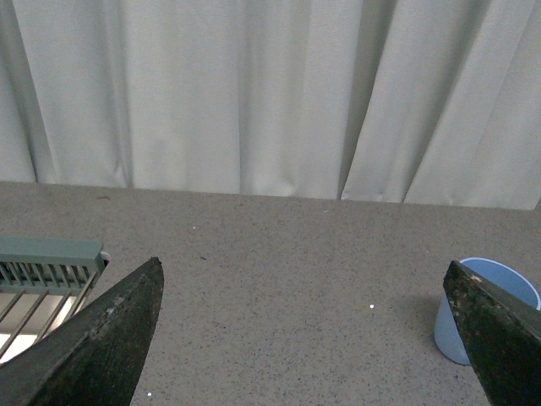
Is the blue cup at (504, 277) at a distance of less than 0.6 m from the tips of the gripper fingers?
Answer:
Yes
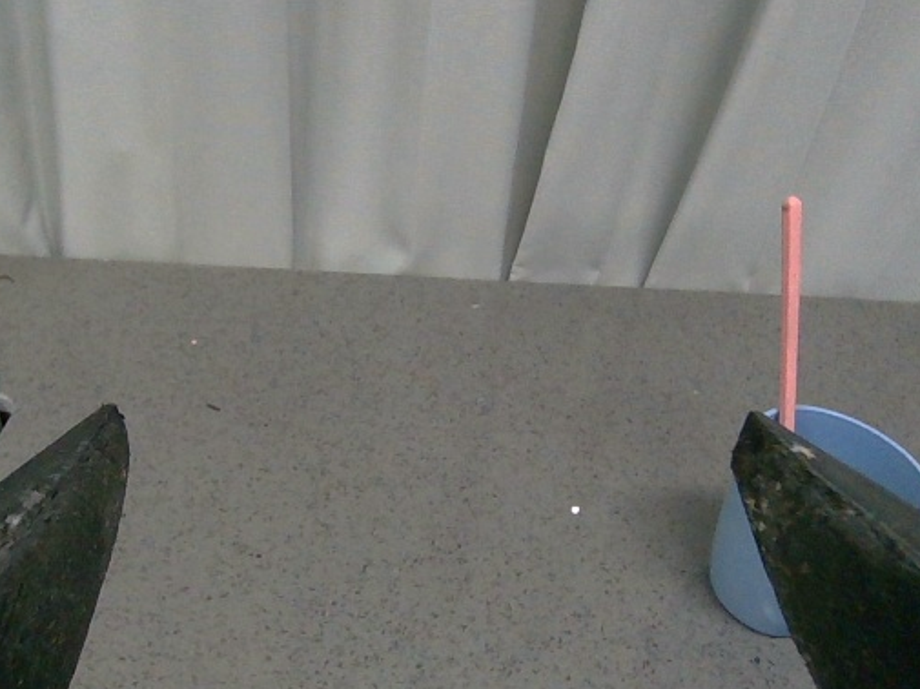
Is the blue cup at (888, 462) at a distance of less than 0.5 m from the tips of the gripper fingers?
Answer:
Yes
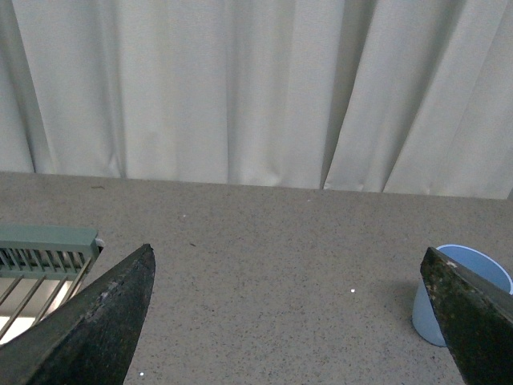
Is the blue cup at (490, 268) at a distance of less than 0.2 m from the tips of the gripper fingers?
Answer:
No
